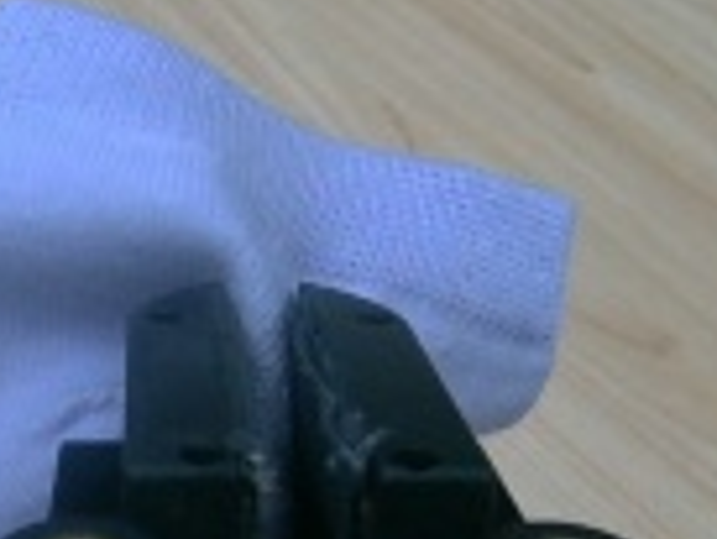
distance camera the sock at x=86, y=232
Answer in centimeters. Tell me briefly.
It's 9.0 centimetres away.
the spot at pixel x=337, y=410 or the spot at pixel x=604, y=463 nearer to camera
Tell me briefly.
The spot at pixel x=337, y=410 is in front.
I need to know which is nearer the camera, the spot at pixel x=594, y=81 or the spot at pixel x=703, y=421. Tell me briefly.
That would be the spot at pixel x=703, y=421.
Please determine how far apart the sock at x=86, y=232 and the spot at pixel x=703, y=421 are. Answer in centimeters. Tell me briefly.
Estimated: 21.2 centimetres.
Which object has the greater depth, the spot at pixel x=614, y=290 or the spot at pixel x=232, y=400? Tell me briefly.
Looks like the spot at pixel x=614, y=290.
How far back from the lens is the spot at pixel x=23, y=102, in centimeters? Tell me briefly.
The spot at pixel x=23, y=102 sits about 9.3 centimetres away.
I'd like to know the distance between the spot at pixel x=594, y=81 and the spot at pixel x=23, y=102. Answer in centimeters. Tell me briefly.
The distance is about 26.6 centimetres.
